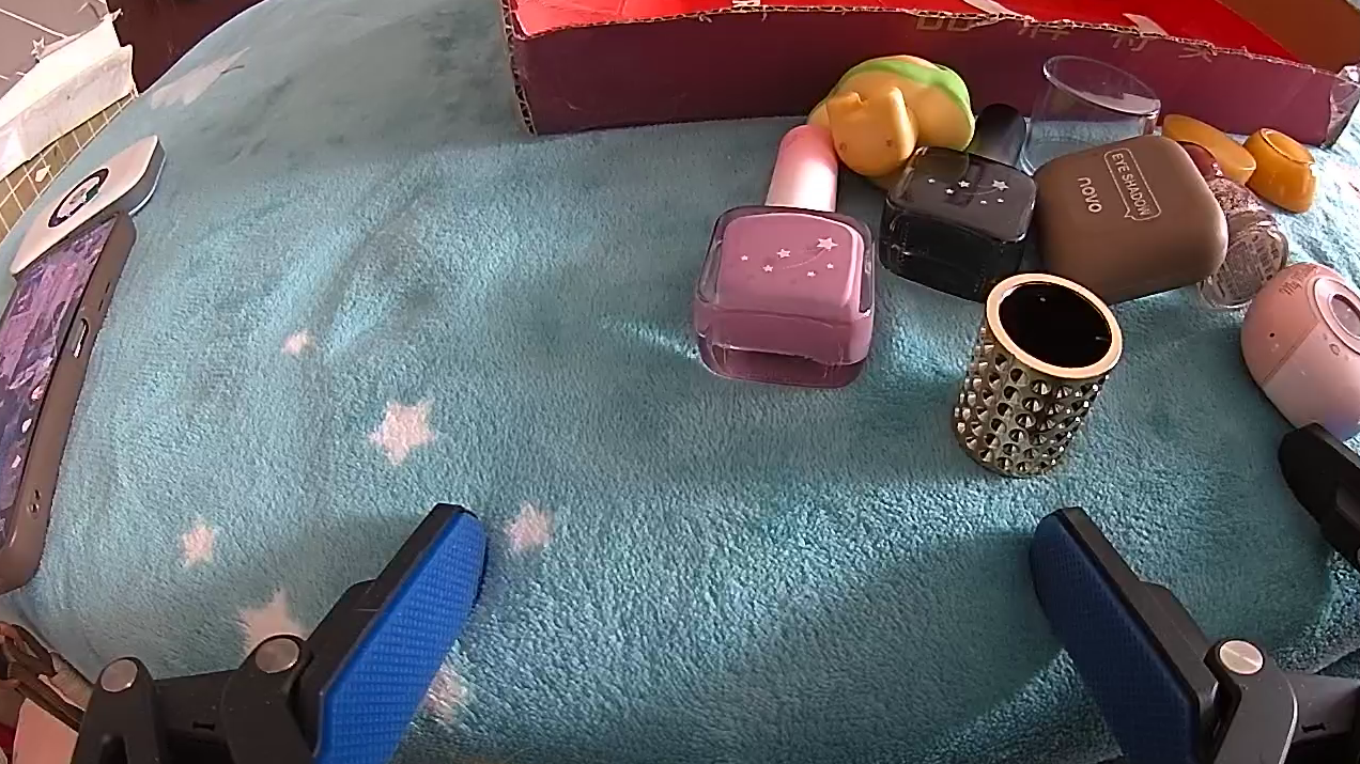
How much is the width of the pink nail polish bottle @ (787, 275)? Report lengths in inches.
1.3
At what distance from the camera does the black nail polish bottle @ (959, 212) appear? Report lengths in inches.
5.6
